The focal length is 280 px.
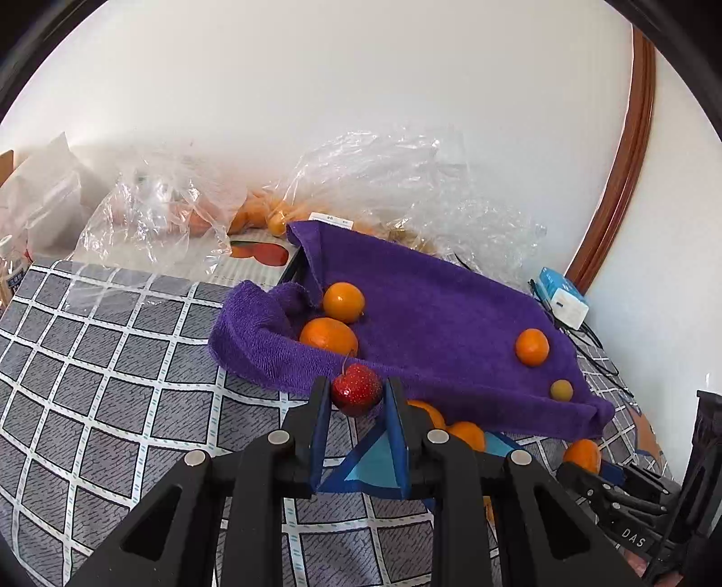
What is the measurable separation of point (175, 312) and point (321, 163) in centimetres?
27.2

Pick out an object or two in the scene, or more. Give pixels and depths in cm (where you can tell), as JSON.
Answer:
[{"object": "checked tablecloth", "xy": [113, 361]}, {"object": "small red speckled fruit", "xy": [357, 389], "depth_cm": 10.9}, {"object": "small brownish fruit", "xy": [562, 389], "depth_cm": 22.3}, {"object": "purple towel", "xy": [429, 298], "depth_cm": 31.4}]

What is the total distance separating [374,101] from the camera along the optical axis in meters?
0.326

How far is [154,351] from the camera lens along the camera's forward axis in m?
0.152

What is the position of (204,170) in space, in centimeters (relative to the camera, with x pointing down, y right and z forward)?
(-17.7, -19.0, 27.3)

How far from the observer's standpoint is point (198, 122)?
11.75 inches

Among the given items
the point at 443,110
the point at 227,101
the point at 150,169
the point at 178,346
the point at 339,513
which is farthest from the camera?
the point at 443,110

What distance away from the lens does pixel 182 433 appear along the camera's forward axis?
11.9 centimetres

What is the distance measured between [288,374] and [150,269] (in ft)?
0.538

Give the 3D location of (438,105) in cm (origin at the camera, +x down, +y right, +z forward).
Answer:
(-32.9, 12.9, 33.5)

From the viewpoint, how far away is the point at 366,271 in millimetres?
310

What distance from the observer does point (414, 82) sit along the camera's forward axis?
31.0 centimetres

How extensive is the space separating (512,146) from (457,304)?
338 millimetres

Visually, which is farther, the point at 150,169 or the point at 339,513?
the point at 150,169

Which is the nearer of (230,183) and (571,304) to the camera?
(230,183)

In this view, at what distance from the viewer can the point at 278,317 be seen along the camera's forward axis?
0.166 metres

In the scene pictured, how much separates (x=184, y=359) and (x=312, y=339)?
3.51 inches

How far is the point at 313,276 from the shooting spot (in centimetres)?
24.1
